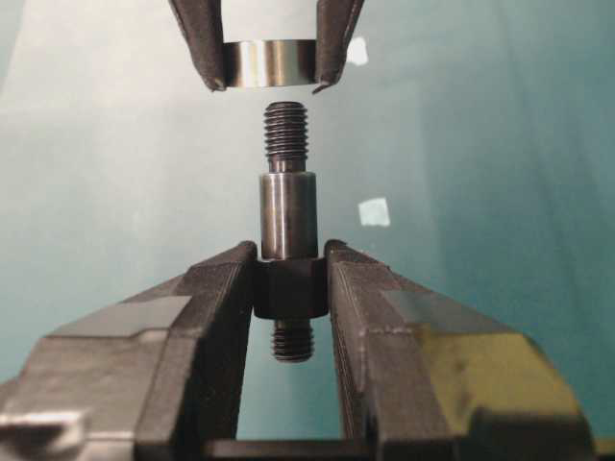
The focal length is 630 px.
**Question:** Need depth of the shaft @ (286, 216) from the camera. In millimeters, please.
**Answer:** Around 158 millimeters

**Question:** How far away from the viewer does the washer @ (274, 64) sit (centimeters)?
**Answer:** Around 13.1 centimeters

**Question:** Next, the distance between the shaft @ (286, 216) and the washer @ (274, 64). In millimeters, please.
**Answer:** Around 41 millimeters

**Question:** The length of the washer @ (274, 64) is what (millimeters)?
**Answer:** Around 19 millimeters

